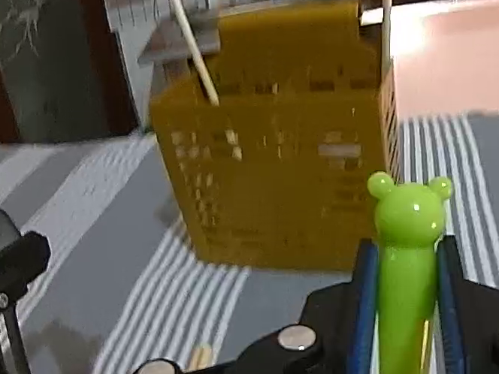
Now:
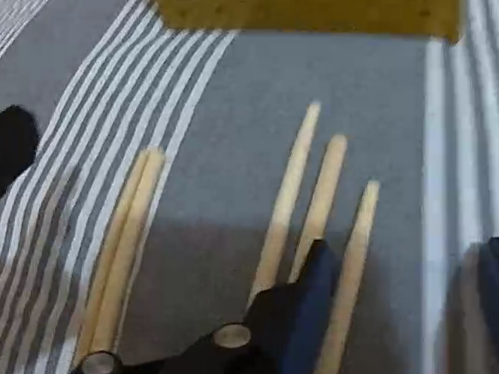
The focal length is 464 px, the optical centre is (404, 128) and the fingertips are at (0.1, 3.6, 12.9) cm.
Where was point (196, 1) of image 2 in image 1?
[220, 247]
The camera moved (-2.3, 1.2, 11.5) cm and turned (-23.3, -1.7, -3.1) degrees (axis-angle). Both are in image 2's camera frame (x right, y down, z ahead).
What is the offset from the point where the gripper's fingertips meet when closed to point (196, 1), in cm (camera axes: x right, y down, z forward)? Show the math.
Same point in image 1: (220, 247)
Lens distortion: too large to triangulate
Depth ≈ 19.7 cm
Right of the camera ≈ -9.8 cm
Down from the camera ≈ -6.0 cm
From the fingertips = (right, down, depth) − fingertips = (-9.8, -6.0, 19.7) − (0.1, 3.6, 12.9) = (-9.9, -9.6, 6.8) cm
Between the fingers? no
